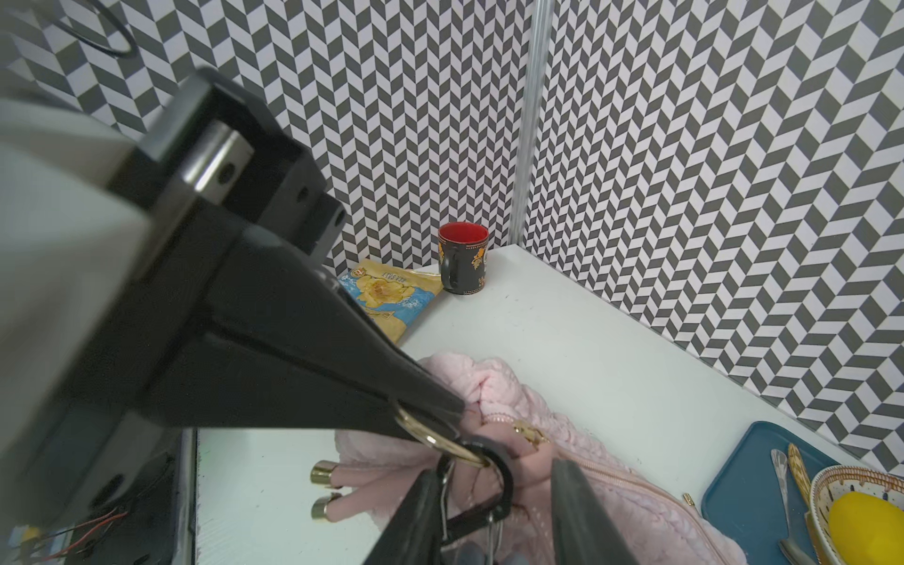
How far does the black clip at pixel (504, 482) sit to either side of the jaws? 0.9 centimeters to the right to line up with the black clip at pixel (504, 482).
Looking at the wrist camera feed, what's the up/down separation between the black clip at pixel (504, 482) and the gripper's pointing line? Target offset 1.9 centimeters down.
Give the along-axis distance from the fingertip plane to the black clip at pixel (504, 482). It's 1.0 centimeters.
